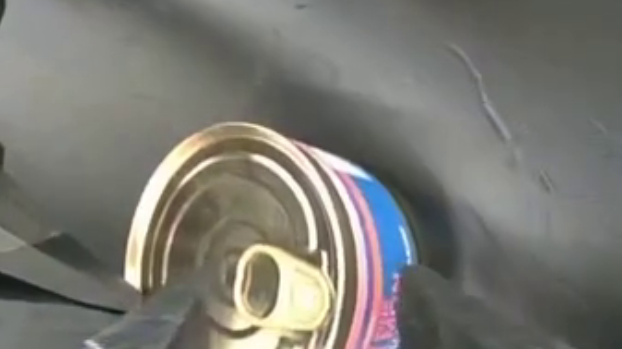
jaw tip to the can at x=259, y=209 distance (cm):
5.5
